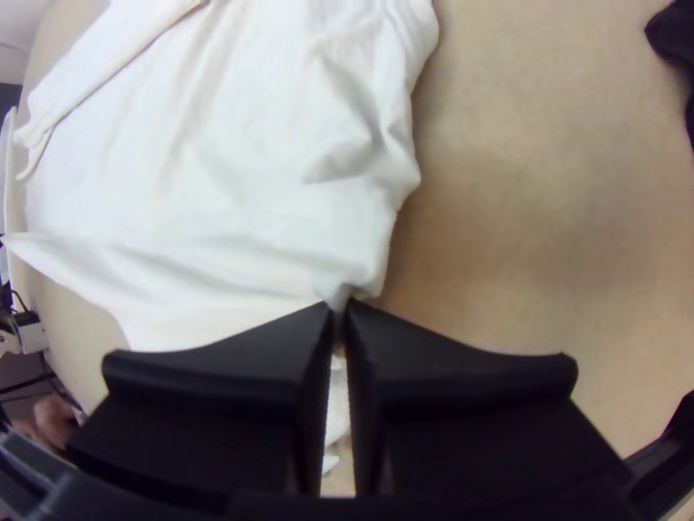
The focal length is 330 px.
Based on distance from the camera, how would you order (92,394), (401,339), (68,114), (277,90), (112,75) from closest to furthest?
(401,339) < (277,90) < (112,75) < (68,114) < (92,394)

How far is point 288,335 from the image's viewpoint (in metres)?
0.069

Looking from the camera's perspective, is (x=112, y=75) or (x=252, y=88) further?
(x=112, y=75)

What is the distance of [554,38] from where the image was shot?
10.0 cm

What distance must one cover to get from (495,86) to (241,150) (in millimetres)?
130

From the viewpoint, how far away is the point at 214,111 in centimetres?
17.0

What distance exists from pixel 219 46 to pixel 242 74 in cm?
3.4

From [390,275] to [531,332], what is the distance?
7.0 cm

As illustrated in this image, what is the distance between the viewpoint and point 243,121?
0.163 meters

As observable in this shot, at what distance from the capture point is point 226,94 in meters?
0.165

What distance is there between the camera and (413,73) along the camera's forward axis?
121 millimetres

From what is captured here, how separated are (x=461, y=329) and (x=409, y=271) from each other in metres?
0.036

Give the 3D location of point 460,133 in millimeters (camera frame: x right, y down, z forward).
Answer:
(48, -52, 126)

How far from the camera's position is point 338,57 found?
0.427ft

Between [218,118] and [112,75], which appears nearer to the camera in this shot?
[218,118]

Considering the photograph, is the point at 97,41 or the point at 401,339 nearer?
the point at 401,339

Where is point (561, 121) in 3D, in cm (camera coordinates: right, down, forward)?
(9.1, -5.5, 10.8)

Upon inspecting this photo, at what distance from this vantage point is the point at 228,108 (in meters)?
0.166

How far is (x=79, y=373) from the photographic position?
1.125ft

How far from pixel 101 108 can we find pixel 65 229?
0.498 ft

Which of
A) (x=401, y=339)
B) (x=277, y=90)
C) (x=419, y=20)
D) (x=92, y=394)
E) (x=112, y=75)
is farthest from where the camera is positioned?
(x=92, y=394)

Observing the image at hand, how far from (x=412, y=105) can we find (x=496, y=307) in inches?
3.70

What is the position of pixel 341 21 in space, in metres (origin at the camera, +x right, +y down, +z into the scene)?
(-0.002, -0.112, 0.127)
